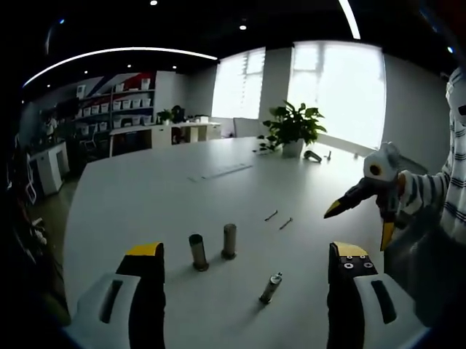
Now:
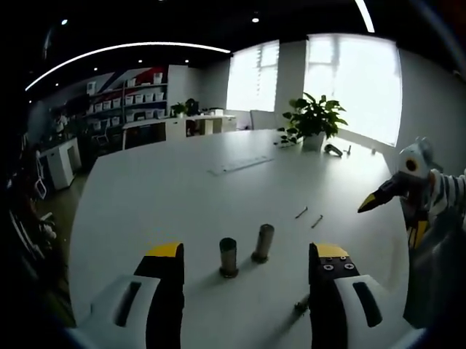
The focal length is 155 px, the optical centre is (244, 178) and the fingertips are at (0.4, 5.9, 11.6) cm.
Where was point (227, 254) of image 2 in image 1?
[196, 247]
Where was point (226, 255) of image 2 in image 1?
[195, 249]
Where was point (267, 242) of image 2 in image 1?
[232, 240]
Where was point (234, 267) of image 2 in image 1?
[204, 261]
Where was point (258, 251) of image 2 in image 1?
[226, 248]
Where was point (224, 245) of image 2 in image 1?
[193, 240]
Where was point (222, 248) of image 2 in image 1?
[191, 242]
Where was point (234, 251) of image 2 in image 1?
[202, 246]
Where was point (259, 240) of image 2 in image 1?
[225, 238]
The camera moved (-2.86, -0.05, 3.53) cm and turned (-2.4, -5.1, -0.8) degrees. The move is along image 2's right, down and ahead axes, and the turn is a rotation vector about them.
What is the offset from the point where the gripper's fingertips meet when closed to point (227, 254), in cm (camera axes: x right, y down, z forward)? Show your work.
Match in image 1: (196, 247)
Lens distortion: too large to triangulate
Depth ≈ 15.6 cm
Right of the camera ≈ -1.8 cm
Down from the camera ≈ 8.4 cm
Offset = (right, down, depth) - fingertips = (-1.8, 8.4, 15.6) - (0.4, 5.9, 11.6) = (-2.2, 2.5, 4.0) cm
Is that point where the fingertips would close? no
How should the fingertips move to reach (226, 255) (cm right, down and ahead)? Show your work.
Match in image 1: (195, 249)
Lens distortion: too large to triangulate
Depth ≈ 15.7 cm
Right of the camera ≈ -1.9 cm
Down from the camera ≈ 8.7 cm
Offset = (right, down, depth) - fingertips = (-1.9, 8.7, 15.7) - (0.4, 5.9, 11.6) = (-2.3, 2.8, 4.1) cm
Is that point where the fingertips would close? no
